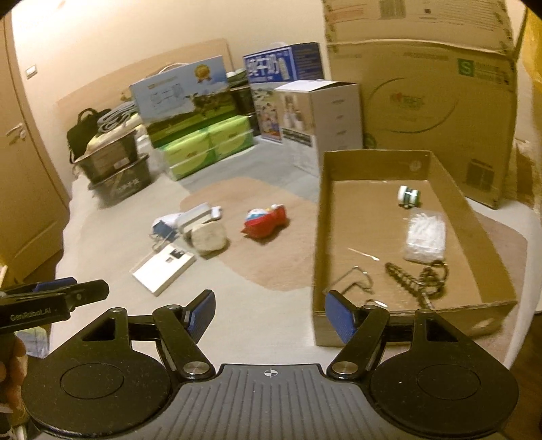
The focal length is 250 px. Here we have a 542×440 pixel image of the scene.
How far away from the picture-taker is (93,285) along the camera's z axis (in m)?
0.179

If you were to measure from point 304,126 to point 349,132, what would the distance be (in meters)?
0.101

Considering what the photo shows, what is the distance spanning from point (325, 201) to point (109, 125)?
1.217 meters

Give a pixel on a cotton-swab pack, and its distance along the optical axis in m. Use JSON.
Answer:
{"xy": [424, 237], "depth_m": 0.288}

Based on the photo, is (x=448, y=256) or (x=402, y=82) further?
(x=402, y=82)

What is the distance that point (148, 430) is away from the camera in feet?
0.112

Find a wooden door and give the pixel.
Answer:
(24, 169)

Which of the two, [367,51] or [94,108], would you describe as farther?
[94,108]

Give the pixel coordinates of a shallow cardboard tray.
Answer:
(322, 216)

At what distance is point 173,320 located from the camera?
0.272 ft

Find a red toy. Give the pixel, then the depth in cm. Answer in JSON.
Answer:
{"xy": [266, 220], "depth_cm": 37.1}

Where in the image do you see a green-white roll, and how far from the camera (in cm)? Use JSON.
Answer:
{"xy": [408, 195], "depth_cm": 35.9}

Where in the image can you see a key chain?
(431, 285)

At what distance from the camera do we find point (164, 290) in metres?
0.346

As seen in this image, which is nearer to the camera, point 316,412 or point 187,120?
point 316,412

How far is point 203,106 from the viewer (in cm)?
63.9

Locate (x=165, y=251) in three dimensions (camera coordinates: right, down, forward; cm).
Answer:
(-17.9, 2.9, 41.4)

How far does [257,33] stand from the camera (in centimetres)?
128.8

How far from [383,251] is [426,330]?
26.9 cm

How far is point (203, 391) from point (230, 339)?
0.236 metres

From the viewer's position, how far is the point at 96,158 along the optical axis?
21.58 inches

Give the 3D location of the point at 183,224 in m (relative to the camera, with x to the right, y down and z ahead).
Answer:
(-0.134, -0.016, 0.381)

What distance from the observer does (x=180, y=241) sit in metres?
0.431
